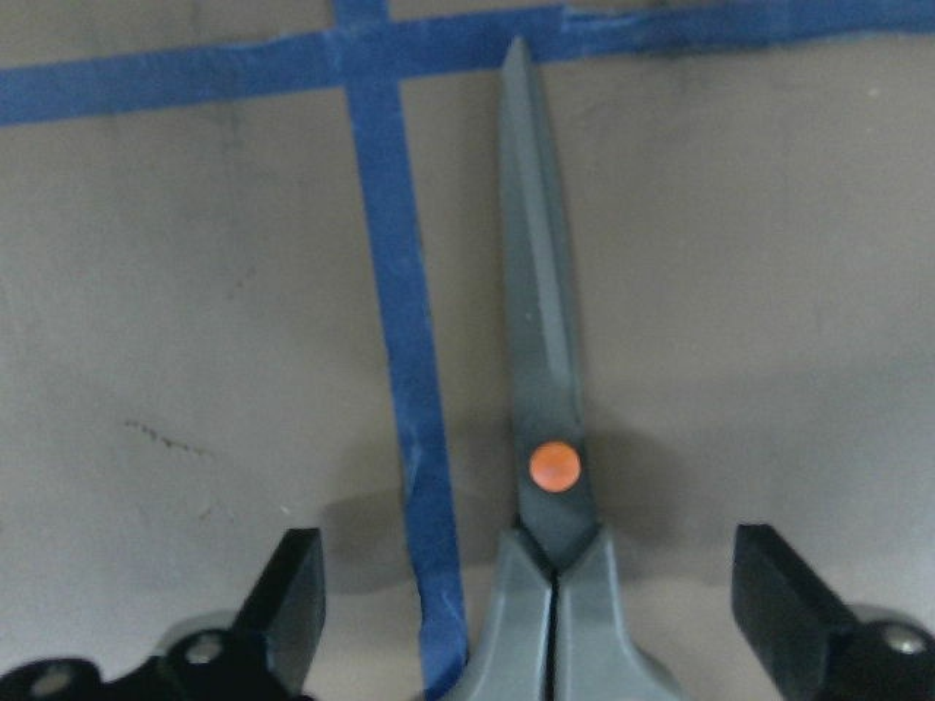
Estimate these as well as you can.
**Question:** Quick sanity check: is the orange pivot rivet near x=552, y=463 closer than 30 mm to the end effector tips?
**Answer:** No

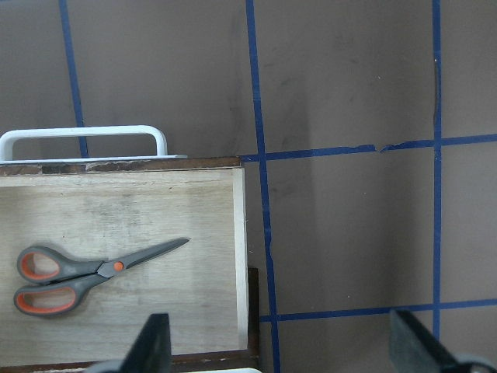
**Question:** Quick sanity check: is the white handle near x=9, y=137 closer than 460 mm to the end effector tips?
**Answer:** Yes

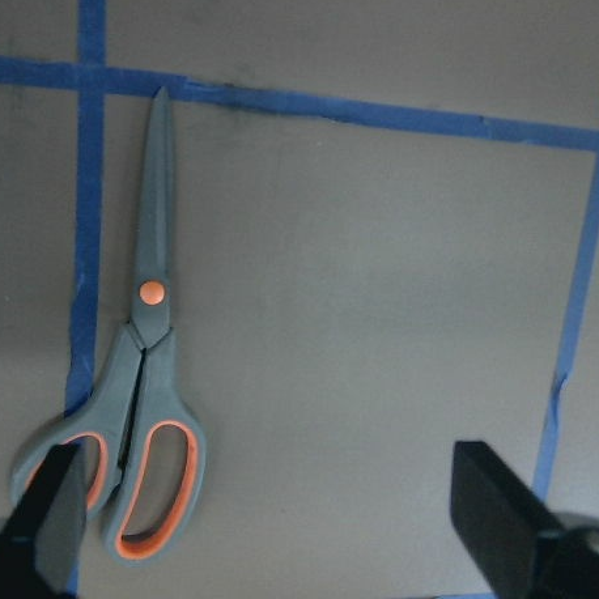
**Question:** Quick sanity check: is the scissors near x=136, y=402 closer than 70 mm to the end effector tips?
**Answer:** No

